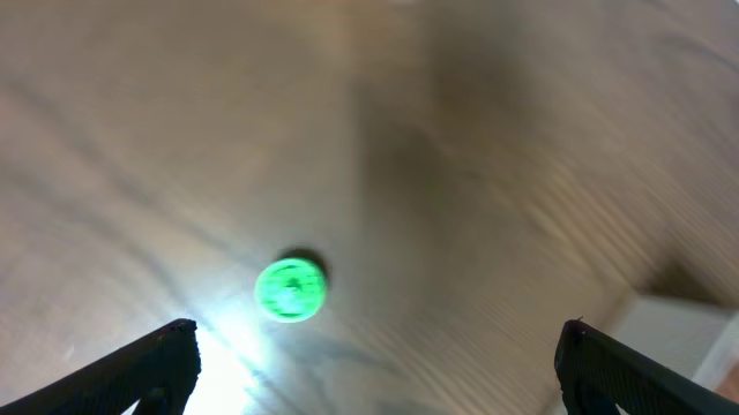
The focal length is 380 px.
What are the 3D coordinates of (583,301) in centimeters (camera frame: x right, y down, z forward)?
(20.5, 9.1, 36.1)

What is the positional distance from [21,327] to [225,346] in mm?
160

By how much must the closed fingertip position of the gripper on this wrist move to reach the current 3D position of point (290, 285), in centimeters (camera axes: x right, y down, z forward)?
(-6.5, 2.9, 20.8)

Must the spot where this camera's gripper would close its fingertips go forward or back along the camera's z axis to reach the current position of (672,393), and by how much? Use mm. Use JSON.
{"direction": "back", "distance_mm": 34}

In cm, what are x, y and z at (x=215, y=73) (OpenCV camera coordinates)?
(-13.9, -12.0, 33.1)

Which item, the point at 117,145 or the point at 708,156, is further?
the point at 708,156

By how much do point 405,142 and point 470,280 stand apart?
0.142m

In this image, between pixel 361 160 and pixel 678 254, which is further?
pixel 678 254

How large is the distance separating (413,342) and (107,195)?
0.294 metres

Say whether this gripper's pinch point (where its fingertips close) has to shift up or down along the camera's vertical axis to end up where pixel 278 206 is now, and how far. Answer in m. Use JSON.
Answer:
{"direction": "up", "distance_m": 0.035}

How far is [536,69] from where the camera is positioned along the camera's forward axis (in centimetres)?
37.0

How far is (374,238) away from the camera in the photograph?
1.113 ft

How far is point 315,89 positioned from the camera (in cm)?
34.1

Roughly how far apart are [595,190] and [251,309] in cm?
34.5

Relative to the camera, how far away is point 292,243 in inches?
12.99

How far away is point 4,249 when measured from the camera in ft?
0.988

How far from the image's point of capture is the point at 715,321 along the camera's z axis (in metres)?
0.283

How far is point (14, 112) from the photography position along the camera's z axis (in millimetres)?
308

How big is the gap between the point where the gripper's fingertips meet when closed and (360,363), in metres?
0.258

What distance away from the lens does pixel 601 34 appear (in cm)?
38.1

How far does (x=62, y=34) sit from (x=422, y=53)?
1.031 ft

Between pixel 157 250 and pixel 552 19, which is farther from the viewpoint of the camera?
pixel 552 19

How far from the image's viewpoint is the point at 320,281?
12.18 inches

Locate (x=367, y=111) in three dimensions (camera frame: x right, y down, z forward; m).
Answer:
(-0.004, -0.089, 0.346)

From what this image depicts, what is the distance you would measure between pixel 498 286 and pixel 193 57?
0.346m
